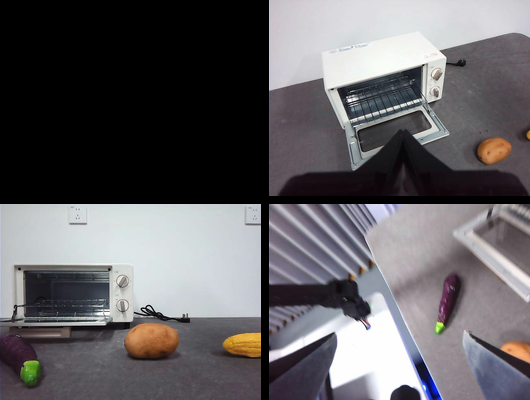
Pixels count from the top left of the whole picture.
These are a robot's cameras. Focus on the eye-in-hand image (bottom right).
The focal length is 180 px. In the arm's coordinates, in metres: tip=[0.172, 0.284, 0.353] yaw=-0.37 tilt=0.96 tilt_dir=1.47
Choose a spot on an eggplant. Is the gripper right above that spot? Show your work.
Eggplant: pixel (447, 302)
Going straight down, the gripper lands at: (457, 391)
Error right in the image ~ 0.009 m (as if seen from straight overhead; perspective puts the point's pixel left of the landing spot)
Error up in the image ~ 0.202 m
Image right, in the arm's axes = (cos(yaw), sin(yaw)) = (cos(-0.37), sin(-0.37)) = (0.932, -0.362)
Image up, in the arm's axes = (-sin(yaw), cos(yaw)) = (0.362, 0.932)
Move = error right * image right + error up * image up = 0.009 * (0.932, -0.362) + 0.202 * (0.362, 0.932) = (0.082, 0.185) m
New position = tip + move = (0.172, 0.284) + (0.082, 0.185) = (0.254, 0.469) m
Length of the move = sqrt(0.082**2 + 0.185**2) = 0.202 m
Lined up (within 0.02 m)? 0.202 >= 0.02, so no
